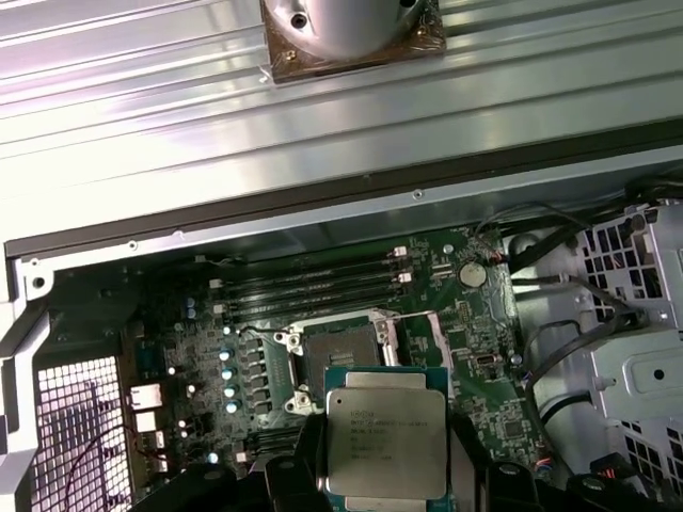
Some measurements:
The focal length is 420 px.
how far the point at (x=524, y=36) from the point at (x=437, y=383)
(Unit: cm) A rough figure will do.
36 centimetres

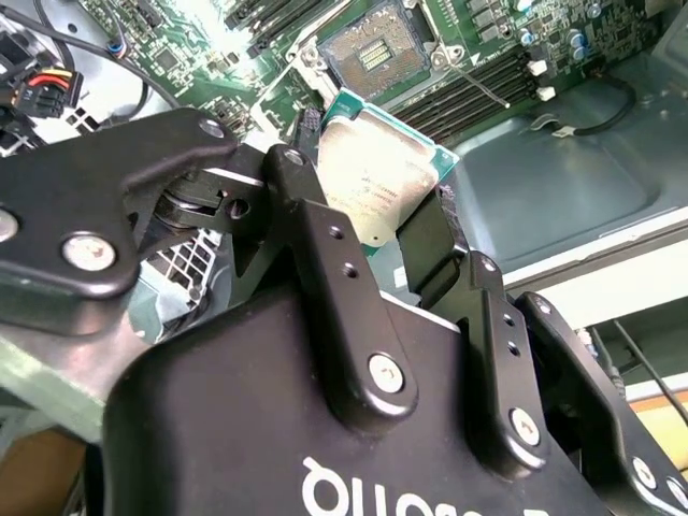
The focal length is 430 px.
how far the point at (x=389, y=438) from the point at (x=82, y=186)
(Unit: cm) A rough figure will do.
6 centimetres

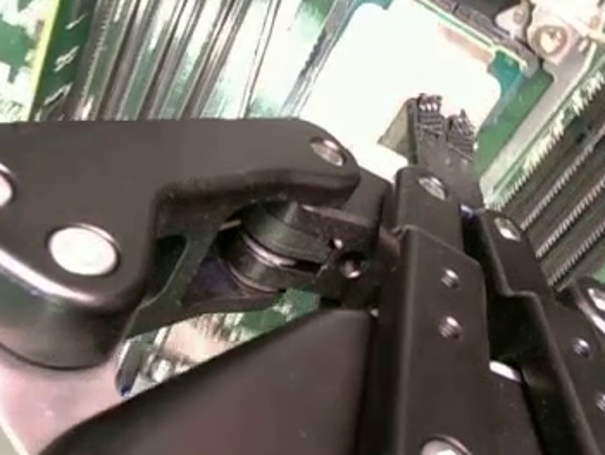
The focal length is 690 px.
how far the point at (x=567, y=35) from the point at (x=140, y=450)
(Unit: cm) A rough figure will do.
14 centimetres

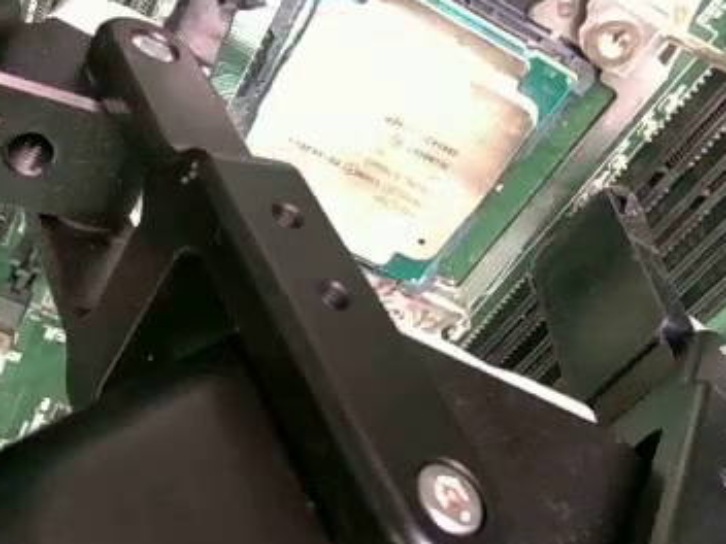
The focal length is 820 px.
how far the point at (x=436, y=474) from the point at (x=13, y=460)
(Unit: cm) A rough figure will do.
3 centimetres

